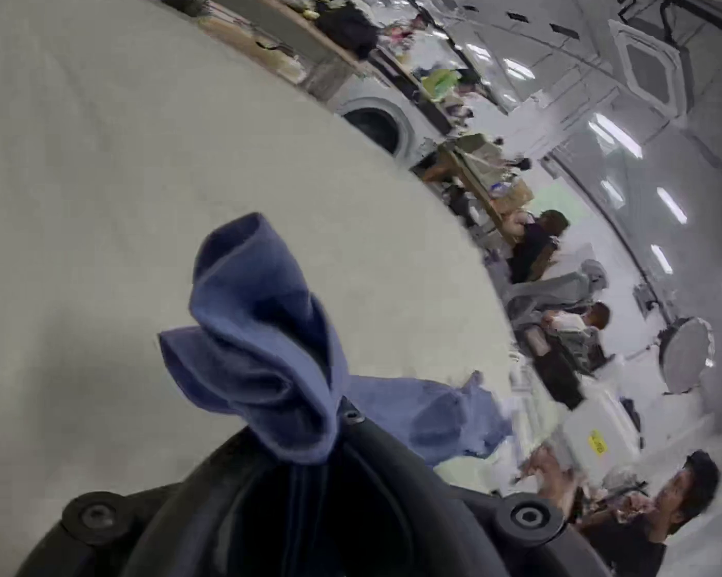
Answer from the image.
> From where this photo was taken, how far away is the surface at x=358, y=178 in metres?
0.656
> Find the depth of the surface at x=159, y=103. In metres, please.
0.279
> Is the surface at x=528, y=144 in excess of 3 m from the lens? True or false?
True.
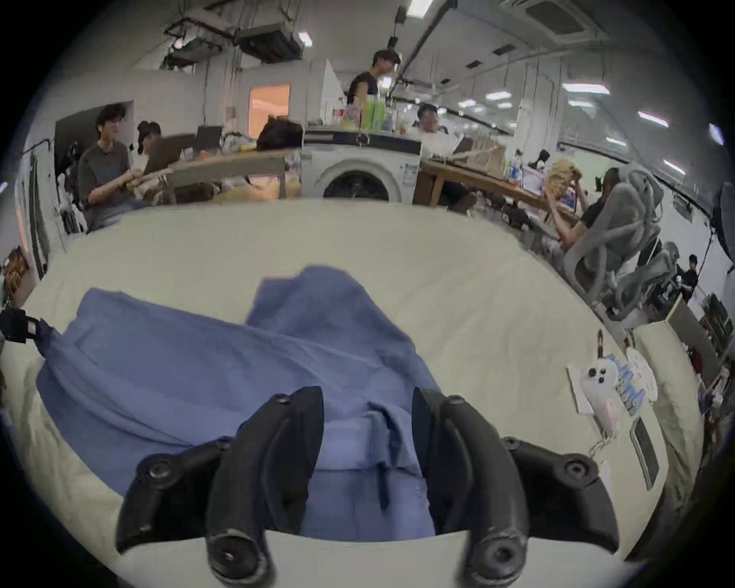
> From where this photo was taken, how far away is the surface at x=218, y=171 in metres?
0.788
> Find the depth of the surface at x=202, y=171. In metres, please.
0.745
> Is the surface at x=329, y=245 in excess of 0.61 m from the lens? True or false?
False.
